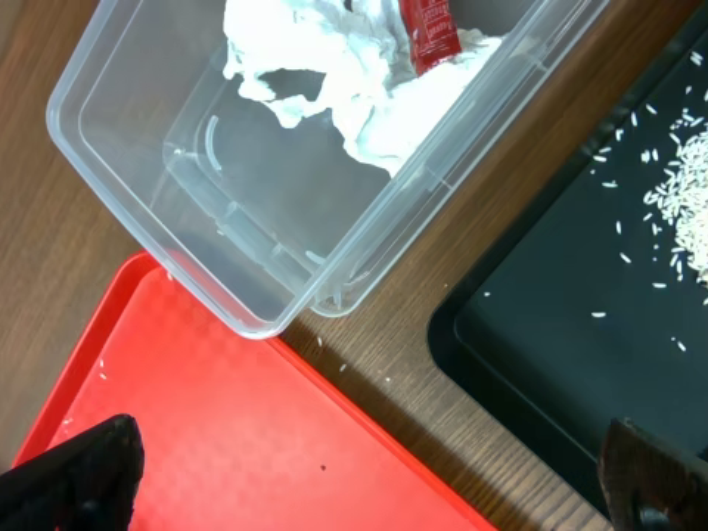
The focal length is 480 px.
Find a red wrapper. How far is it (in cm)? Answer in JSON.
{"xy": [428, 21], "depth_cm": 25.4}
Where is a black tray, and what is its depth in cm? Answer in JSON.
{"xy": [562, 369], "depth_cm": 27.9}
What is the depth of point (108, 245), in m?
0.383
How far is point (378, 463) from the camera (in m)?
0.317
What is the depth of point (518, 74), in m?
0.271
